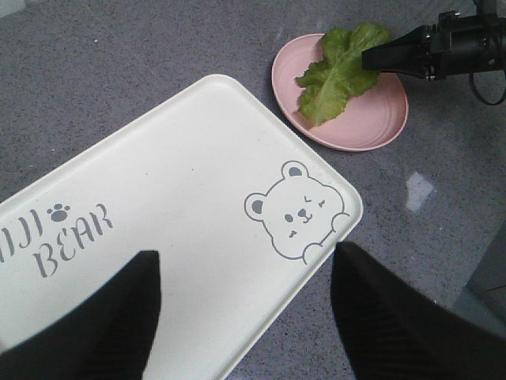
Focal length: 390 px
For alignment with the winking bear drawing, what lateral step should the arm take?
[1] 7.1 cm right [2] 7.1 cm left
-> 1
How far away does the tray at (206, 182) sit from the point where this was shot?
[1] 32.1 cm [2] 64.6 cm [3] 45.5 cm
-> 3
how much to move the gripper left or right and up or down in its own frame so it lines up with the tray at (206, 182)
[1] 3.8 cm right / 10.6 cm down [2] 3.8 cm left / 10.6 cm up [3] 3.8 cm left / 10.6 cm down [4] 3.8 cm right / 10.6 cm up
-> 3
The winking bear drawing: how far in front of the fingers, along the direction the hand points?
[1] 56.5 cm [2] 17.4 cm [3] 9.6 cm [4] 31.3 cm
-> 4
